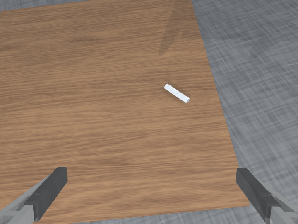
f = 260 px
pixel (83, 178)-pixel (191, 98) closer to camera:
Pixel (83, 178).
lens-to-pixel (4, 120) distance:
36.3 centimetres.
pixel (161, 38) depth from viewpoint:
43.4 centimetres.
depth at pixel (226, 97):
35.8 centimetres.
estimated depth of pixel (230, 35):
42.7 centimetres.
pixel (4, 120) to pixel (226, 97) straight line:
31.3 centimetres.
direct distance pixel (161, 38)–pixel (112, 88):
12.8 centimetres.
